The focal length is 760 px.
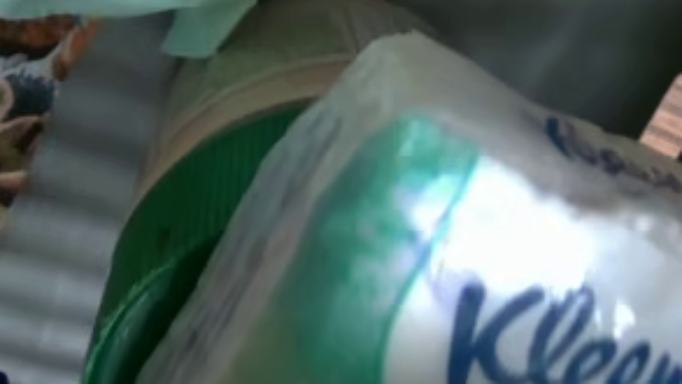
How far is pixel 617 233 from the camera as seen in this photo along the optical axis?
0.175 feet

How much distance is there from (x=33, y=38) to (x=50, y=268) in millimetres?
61

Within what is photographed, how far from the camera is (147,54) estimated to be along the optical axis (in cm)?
15.4

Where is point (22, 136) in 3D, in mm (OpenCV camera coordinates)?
(-65, -12, 155)

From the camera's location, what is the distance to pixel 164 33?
0.499 feet

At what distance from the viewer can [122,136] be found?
163mm

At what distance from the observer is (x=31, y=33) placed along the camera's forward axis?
0.457 ft

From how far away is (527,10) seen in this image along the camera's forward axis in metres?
0.154

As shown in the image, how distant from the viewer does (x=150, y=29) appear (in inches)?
5.95

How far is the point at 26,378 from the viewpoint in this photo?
194 millimetres

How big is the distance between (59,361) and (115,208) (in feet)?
0.155

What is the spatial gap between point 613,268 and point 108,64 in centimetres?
12.5

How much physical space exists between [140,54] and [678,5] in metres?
0.108

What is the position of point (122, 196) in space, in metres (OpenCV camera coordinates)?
(-0.049, 0.001, 0.171)

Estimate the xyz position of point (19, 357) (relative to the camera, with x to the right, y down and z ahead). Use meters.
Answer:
(-0.079, 0.040, 0.191)

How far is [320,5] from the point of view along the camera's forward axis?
0.139 m

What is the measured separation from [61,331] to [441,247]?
0.517 ft
